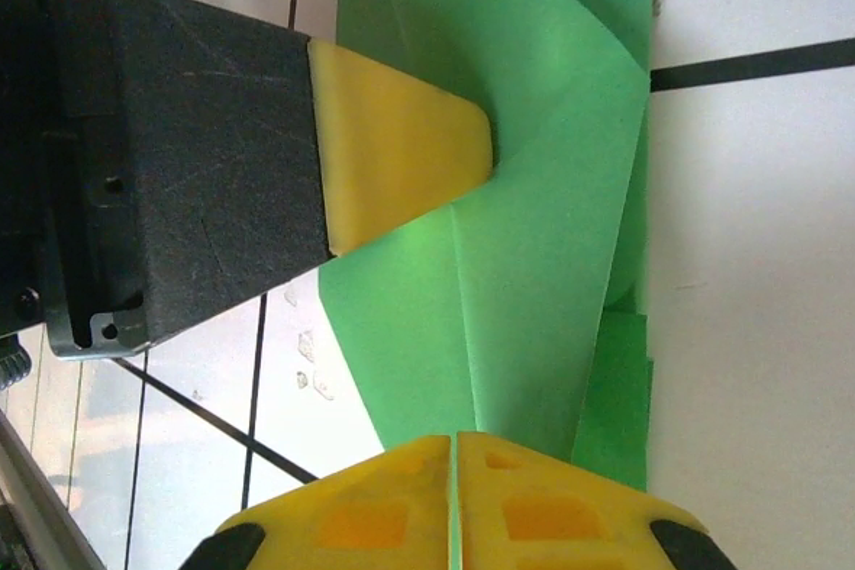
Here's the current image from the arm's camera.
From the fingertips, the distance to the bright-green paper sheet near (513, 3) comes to 87 mm.
